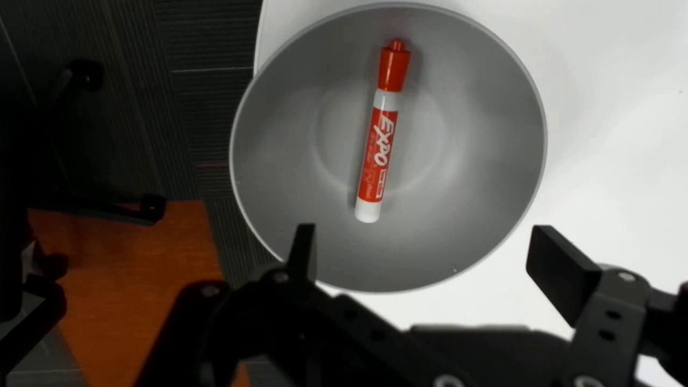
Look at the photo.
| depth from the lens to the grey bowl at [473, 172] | 263 millimeters |
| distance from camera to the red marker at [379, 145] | 252 millimeters |
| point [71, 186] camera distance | 1085 millimeters |
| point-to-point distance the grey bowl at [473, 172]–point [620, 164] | 119 millimeters |
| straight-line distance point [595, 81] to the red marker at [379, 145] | 150 millimeters |
